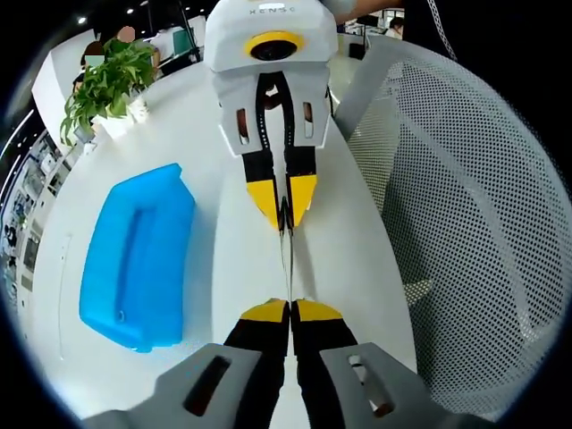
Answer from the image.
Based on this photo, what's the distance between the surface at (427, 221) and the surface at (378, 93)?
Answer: Approx. 18.7 centimetres.
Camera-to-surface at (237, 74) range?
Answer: Approx. 9.8 centimetres.
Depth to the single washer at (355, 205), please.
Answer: Single washer not visible.
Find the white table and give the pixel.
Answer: (224, 242)
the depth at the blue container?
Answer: Approx. 16.0 centimetres.
